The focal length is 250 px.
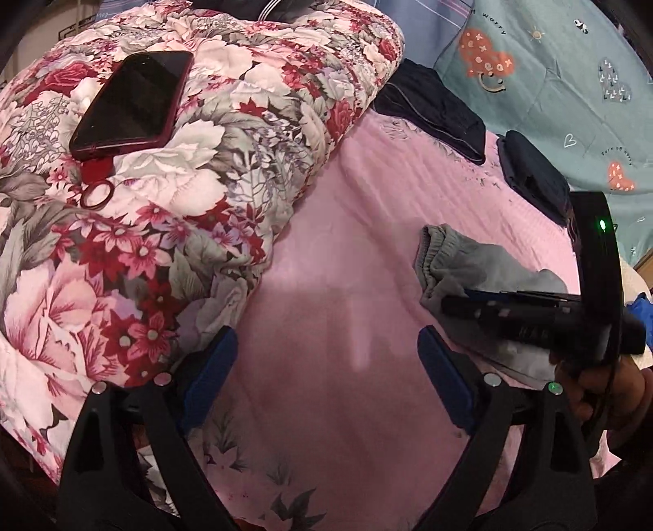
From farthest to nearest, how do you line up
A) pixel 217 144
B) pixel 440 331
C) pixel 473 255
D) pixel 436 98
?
pixel 436 98 → pixel 473 255 → pixel 440 331 → pixel 217 144

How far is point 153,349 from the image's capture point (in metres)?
0.075

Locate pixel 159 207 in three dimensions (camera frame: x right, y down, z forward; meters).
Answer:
(-0.078, -0.025, 0.097)

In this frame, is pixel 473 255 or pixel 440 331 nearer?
pixel 440 331

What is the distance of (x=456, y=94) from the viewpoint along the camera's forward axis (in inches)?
19.43

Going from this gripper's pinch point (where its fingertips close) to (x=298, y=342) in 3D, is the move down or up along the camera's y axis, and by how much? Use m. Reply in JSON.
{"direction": "down", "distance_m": 0.024}

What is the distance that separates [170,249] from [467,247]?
0.861ft

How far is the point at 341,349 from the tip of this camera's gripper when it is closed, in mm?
57

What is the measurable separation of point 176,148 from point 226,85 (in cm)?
6.8

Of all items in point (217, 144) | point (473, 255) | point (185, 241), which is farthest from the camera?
point (473, 255)

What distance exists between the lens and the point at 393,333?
191 mm

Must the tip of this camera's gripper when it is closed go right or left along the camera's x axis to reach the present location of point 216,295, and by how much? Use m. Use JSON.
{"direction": "left", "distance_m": 0.052}

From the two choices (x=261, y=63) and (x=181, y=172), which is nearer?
(x=181, y=172)

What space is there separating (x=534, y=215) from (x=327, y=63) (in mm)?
481

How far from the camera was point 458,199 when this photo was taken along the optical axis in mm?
323

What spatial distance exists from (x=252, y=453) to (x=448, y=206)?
341 mm

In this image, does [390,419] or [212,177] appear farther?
[390,419]

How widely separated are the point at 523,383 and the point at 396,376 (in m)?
0.164

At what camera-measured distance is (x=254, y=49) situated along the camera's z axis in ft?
0.528

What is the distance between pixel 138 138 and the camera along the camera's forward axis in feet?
0.352

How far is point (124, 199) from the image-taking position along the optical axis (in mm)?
91

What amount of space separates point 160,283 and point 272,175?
0.297 feet

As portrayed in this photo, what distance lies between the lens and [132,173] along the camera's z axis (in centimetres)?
10.1

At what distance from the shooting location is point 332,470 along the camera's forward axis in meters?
0.126

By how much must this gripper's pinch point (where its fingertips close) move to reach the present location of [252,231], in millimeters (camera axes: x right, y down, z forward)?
(-41, -51, 7)

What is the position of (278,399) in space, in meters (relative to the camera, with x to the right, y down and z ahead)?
(-0.032, 0.093, 0.148)

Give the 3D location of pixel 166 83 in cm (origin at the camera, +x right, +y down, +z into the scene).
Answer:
(-12.5, -13.9, 12.9)
